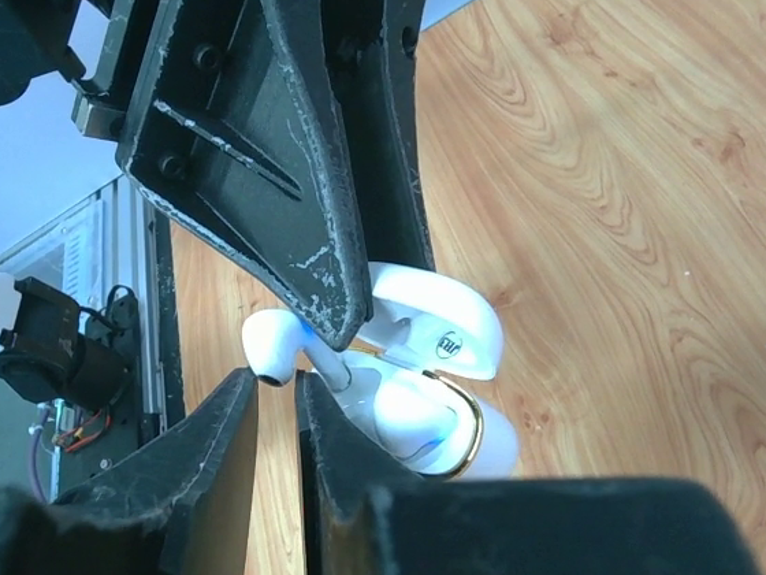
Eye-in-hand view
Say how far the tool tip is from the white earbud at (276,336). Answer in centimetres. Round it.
My estimate: 2 cm.
